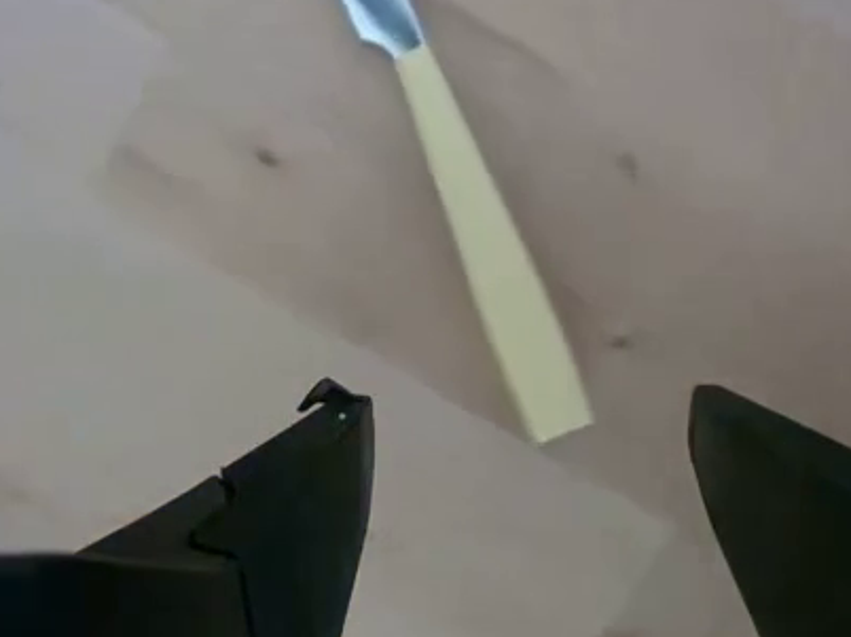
Along the approach direction, how far must the gripper still advance to reach the yellow-handled knife at [466, 221], in centimetres?

Roughly 9.0 cm

What planar move lines the claw up with the yellow-handled knife at [466, 221], no forward motion, in centimetres?

1.1 cm left / 0.8 cm up

